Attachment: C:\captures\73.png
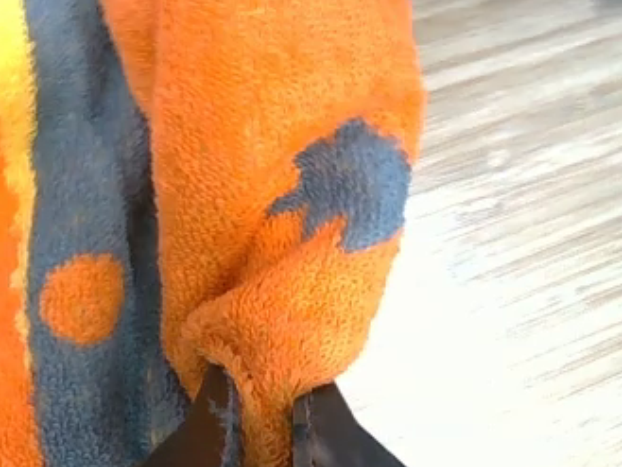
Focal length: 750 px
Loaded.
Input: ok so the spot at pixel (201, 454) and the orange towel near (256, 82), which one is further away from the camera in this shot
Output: the orange towel near (256, 82)
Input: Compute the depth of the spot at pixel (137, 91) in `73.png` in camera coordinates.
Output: roughly 14.8 cm
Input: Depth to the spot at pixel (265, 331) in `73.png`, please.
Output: roughly 11.9 cm
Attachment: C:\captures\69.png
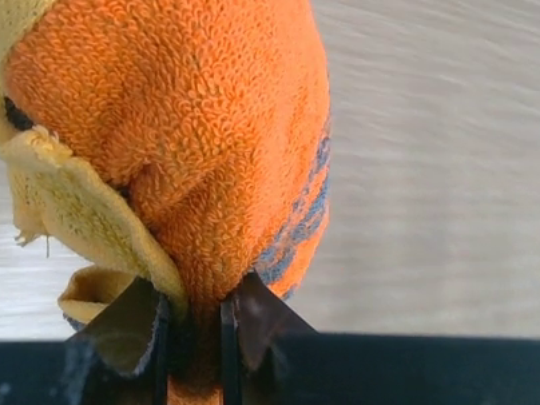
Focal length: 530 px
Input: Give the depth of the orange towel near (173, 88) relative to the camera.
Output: roughly 9.3 cm
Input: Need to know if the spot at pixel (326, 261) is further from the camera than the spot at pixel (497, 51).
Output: no
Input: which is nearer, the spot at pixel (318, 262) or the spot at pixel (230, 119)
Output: the spot at pixel (230, 119)
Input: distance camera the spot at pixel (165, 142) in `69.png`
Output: roughly 9.5 cm
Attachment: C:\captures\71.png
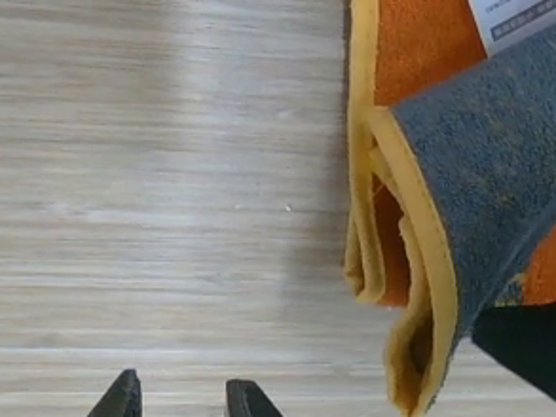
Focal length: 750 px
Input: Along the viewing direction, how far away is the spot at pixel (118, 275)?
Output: roughly 23.1 cm
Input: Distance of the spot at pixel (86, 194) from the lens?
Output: roughly 21.9 cm
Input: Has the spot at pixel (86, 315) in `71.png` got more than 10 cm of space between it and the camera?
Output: yes
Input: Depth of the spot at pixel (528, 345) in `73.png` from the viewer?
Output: roughly 18.9 cm
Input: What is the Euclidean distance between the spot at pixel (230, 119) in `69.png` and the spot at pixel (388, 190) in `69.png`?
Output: roughly 44.4 cm
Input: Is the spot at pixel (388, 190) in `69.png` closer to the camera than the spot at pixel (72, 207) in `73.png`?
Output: no
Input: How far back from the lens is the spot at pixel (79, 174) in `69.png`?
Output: roughly 9.7 cm
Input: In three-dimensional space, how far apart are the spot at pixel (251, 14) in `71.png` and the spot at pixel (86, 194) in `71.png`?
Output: roughly 6.9 cm
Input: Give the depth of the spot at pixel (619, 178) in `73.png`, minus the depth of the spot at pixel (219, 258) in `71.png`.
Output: -3.9 cm
